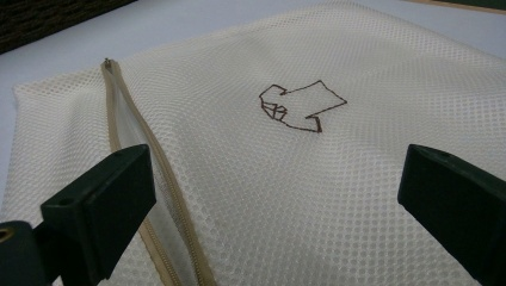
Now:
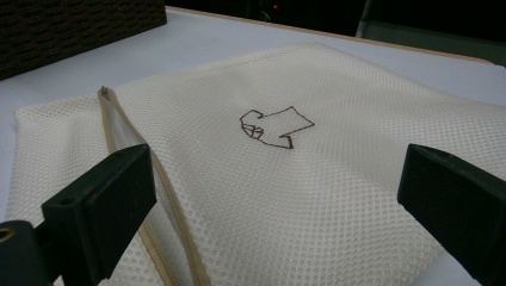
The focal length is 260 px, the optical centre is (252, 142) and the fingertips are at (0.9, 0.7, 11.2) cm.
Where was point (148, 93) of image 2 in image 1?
[155, 66]
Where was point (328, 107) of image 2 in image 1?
[363, 81]
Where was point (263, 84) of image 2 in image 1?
[286, 53]
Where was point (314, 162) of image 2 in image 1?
[347, 150]
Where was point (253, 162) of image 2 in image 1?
[275, 150]
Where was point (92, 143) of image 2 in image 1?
[94, 125]
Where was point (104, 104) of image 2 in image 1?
[108, 79]
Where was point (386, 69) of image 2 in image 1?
[434, 33]
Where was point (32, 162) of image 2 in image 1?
[30, 147]
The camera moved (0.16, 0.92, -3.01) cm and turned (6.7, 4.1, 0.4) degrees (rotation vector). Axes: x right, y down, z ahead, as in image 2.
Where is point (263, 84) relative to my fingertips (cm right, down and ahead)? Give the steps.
Match in image 1: (286, 53)
Lens distortion: small
Without the rotation = (286, 53) rotated by (-6.7, -4.1, -0.4) degrees = (266, 86)
Shift in x = 266 − 263 = 3 px, too small to triangulate
Depth by eye ≈ 29.4 cm
Right of the camera = (x − centre x) × depth / focal length = (263 − 252) × 29.4 / 260 = 1.2 cm
Down from the camera = (y − centre y) × depth / focal length = (84 − 142) × 29.4 / 260 = -6.6 cm
From the fingertips = (right, down, depth) − fingertips = (1.2, -6.6, 29.4) − (0.9, 0.7, 11.2) = (0.3, -7.3, 18.2) cm
Between the fingers? no
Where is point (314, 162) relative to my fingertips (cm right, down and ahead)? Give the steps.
Match in image 1: (347, 150)
Lens distortion: small
Without the rotation = (347, 150) rotated by (-6.7, -4.1, -0.4) degrees = (327, 180)
Shift in y = 180 − 162 = 18 px
Pixels from centre = 180 − 142 = 38 px
Depth = (focal length × move down − pixels from centre × move ahead) / shift = (260 × 0.92 − 38 × (-3.01)) / 18 = (239.2 − (-114.38)) / 18 = 353.58 / 18 = 19.6 cm
Right of the camera = (x − centre x) × depth / focal length = (314 − 252) × 19.6 / 260 = 4.7 cm
Down from the camera = (y − centre y) × depth / focal length = (162 − 142) × 19.6 / 260 = 1.5 cm
From the fingertips = (right, down, depth) − fingertips = (4.7, 1.5, 19.6) − (0.9, 0.7, 11.2) = (3.8, 0.8, 8.4) cm
Between the fingers? no
